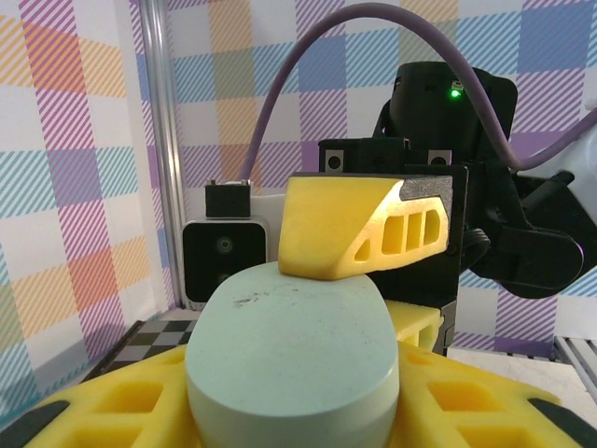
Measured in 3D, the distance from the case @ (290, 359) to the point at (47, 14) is 69 cm.
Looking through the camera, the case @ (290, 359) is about 6 cm away.
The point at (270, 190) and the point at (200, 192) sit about 16 cm from each other.
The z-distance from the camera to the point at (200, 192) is 79 cm.
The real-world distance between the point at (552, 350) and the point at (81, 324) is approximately 80 cm.
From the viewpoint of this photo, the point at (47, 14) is 54 cm away.
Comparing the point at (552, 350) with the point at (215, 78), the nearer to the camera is the point at (552, 350).
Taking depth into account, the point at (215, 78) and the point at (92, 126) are 25 cm apart.
